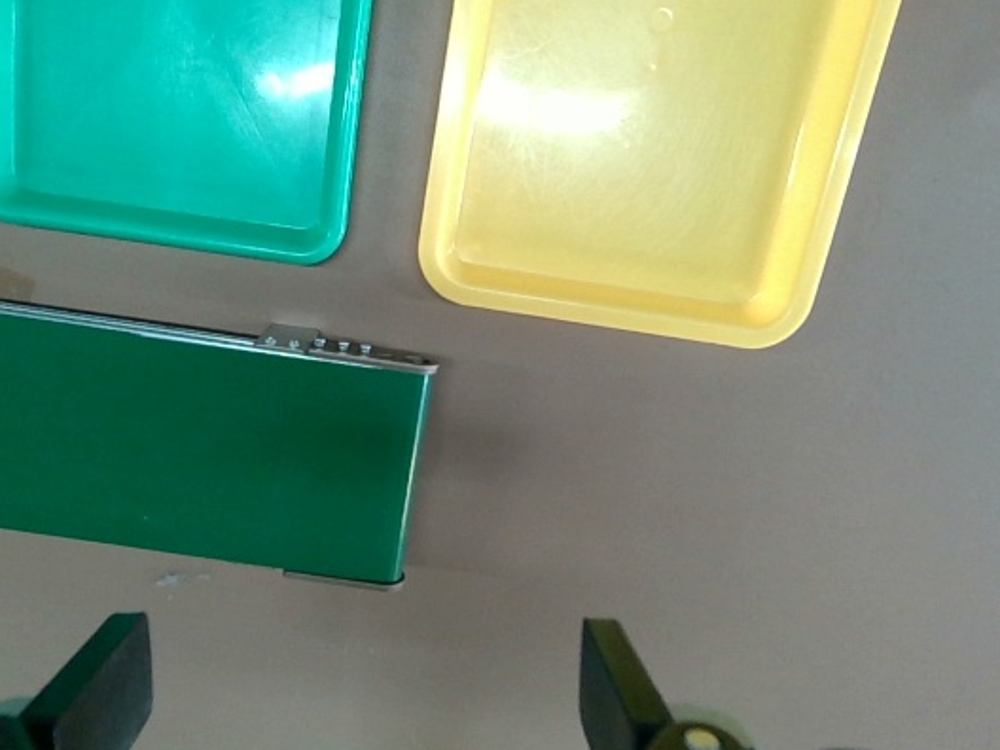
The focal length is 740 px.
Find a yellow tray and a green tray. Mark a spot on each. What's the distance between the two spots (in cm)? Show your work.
Yellow tray: pixel (663, 74), depth: about 47.2 cm
Green tray: pixel (165, 63), depth: about 47.8 cm
Gap across the image: about 32.5 cm
Depth gap = 47.8 - 47.2 = 0.6 cm
Total distance = sqrt(gap across the image^2 + depth gap^2) = sqrt(32.5^2 + 0.6^2) = 32.5 cm
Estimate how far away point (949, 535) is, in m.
0.553
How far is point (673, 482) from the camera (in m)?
0.546
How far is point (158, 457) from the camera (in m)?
0.477
